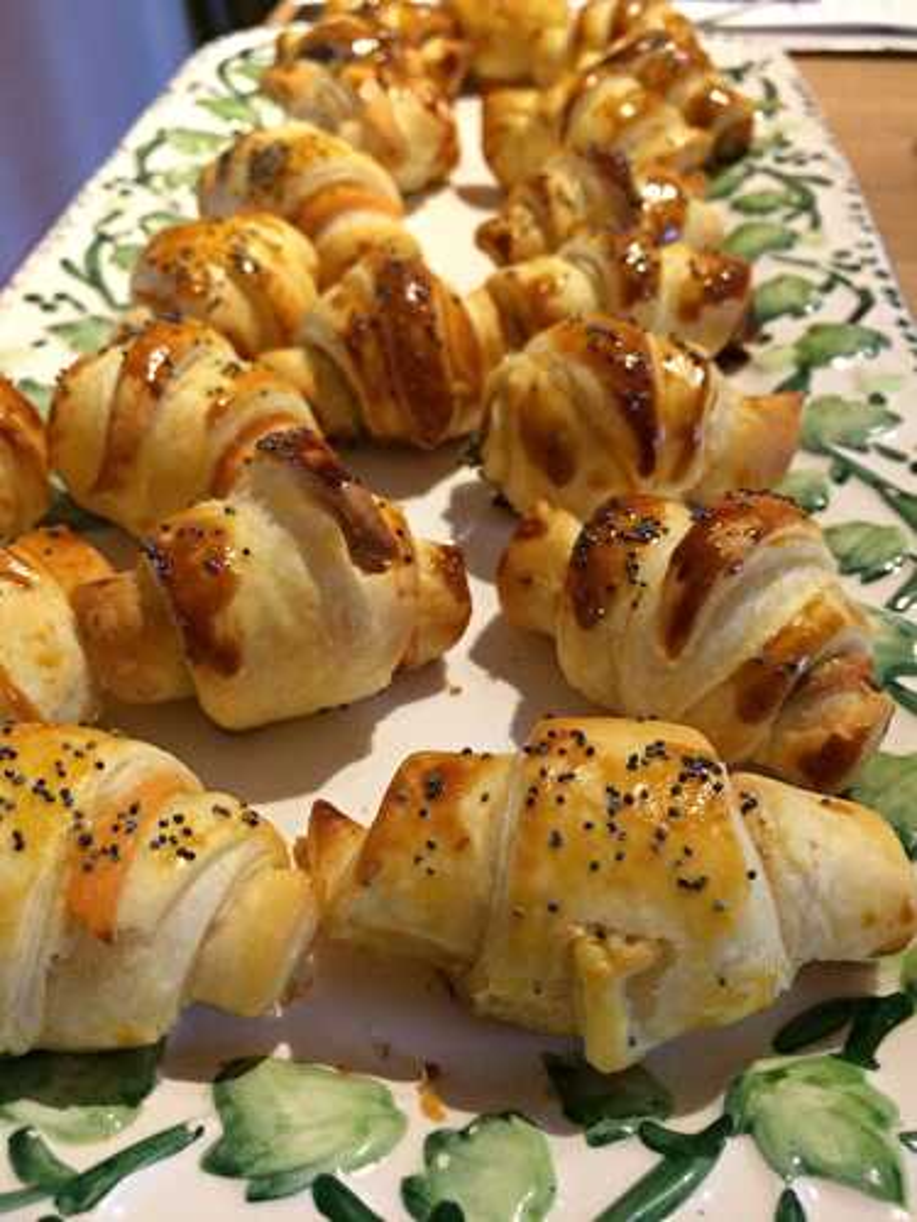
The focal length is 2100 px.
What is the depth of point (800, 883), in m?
0.35
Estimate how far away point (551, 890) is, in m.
0.35
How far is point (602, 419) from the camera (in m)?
0.45
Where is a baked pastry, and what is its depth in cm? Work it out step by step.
Location: (705, 626)
Edges: (519, 534), (891, 714)
Size in the image = sqrt((891 - 519)^2 + (714 - 534)^2) = 413 px
Physical size ≈ 7.8 cm
Distance = focal length * physical size / size in the image = 2100 * 7.8 / 413 = 39.7 cm
